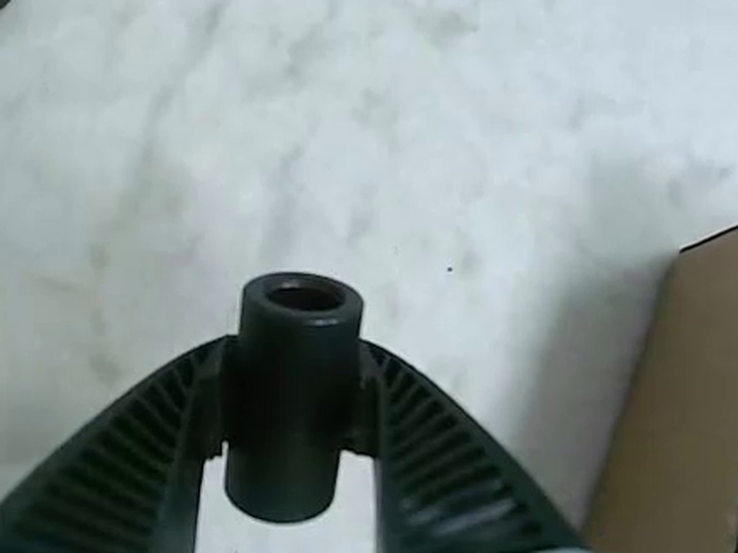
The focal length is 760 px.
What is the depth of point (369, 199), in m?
0.192
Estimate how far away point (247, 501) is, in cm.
12.5
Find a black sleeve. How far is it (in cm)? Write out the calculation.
Position in the image: (295, 394)
Opposite edges: (287, 522), (295, 273)
Span in pixels = sqrt((295 - 287)**2 + (522 - 273)**2) = 249 px
Physical span ~ 4.1 cm
Distance from the camera = focal length * physical span / span in pixels = 760 * 4.1 / 249 = 12.5 cm
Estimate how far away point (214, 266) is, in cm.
17.8
